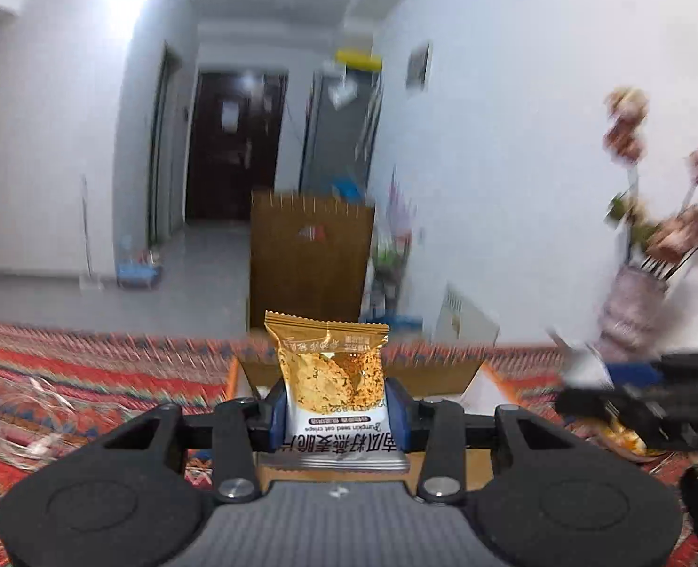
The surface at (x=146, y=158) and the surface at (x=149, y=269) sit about 111.9 centimetres from each other.
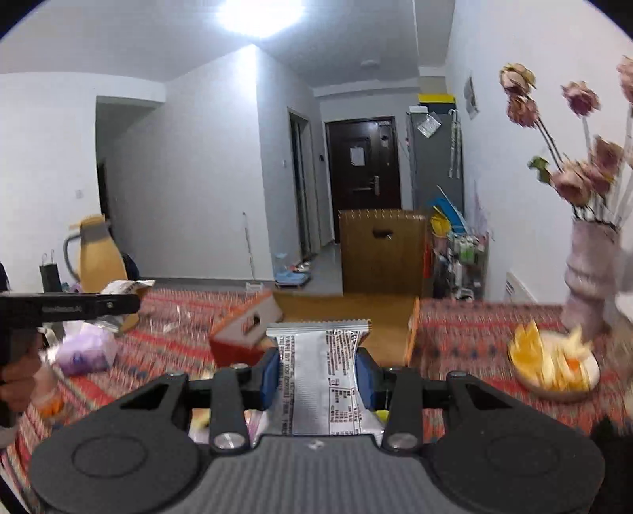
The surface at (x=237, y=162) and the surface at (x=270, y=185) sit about 43.7 centimetres from each other.
